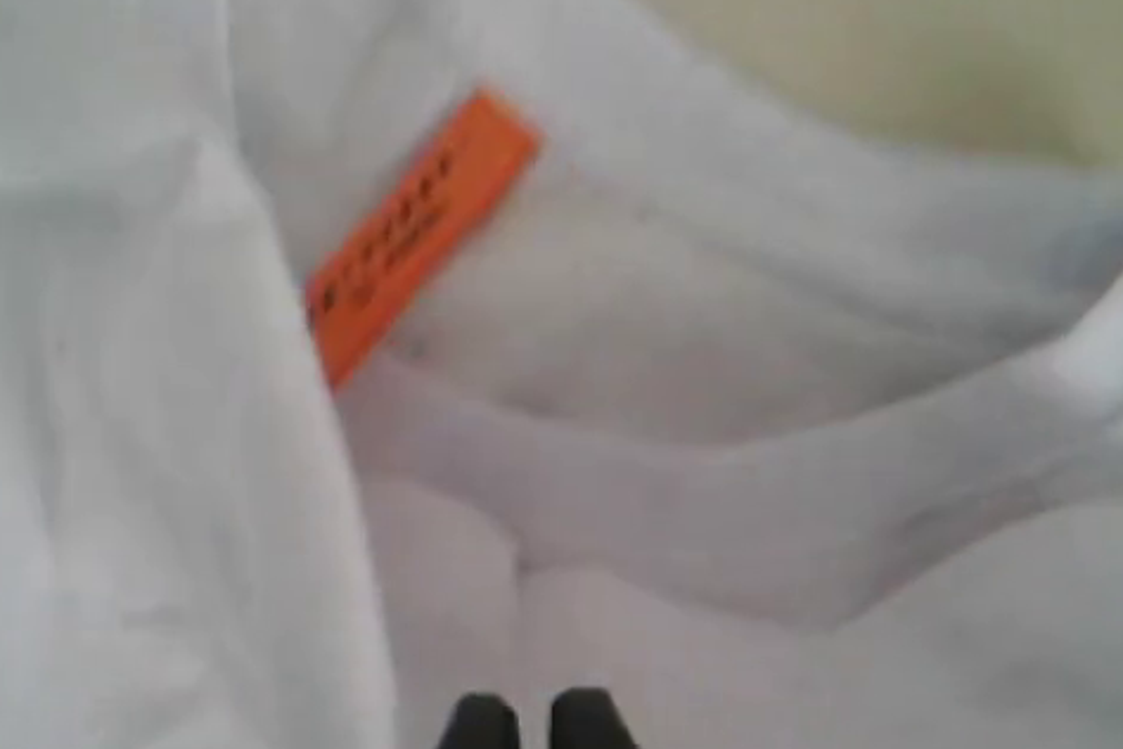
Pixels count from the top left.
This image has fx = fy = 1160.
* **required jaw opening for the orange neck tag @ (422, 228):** 1.5 cm
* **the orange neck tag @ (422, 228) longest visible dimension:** 5.0 cm
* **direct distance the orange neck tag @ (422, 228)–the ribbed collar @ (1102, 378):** 10.6 cm
